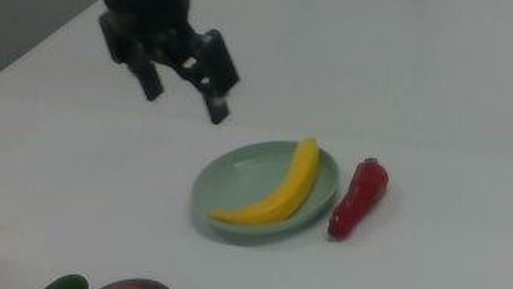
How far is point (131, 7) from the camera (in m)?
0.86
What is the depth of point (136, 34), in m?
0.88
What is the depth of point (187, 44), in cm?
89.9
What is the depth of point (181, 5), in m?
0.88
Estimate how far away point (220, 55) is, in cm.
89.5
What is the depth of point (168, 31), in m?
0.89
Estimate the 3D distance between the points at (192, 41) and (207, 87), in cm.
5.0
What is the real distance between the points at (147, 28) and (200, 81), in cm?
7.5
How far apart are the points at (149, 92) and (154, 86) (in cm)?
0.9
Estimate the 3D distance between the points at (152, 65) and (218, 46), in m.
0.12
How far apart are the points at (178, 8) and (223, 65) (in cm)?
6.5
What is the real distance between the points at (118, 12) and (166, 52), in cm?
6.2
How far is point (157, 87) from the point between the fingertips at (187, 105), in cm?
4.3
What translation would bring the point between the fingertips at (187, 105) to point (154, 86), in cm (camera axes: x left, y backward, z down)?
3.6, -1.5, -2.1
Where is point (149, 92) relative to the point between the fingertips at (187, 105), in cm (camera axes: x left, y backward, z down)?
4.1, -1.2, -1.4
